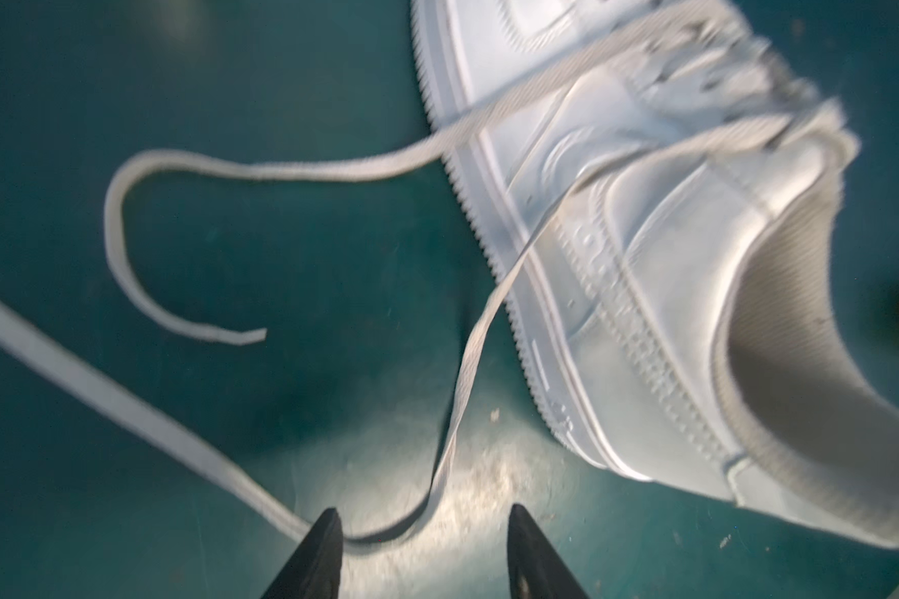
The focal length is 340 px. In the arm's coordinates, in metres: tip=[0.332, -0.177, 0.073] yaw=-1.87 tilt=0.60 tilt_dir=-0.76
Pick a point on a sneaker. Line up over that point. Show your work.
Sneaker: pixel (697, 383)
Where the gripper would land: (379, 445)
Error right in the picture ≈ 0.083 m
Error up in the picture ≈ 0.033 m
Picture right, in the arm's axes = (cos(yaw), sin(yaw)) = (cos(-1.87), sin(-1.87)) = (-0.295, -0.956)
Picture up, in the arm's axes = (-sin(yaw), cos(yaw)) = (0.956, -0.295)
Move = error right × picture right + error up × picture up = 0.083 × (-0.295, -0.956) + 0.033 × (0.956, -0.295) = (0.007, -0.089) m
Target = tip + move = (0.332, -0.177) + (0.007, -0.089) = (0.339, -0.266) m
Distance to move = √(0.007² + (-0.089)²) = 0.089 m
Lined up already (within 0.02 m)? 0.089 ≥ 0.02, so no
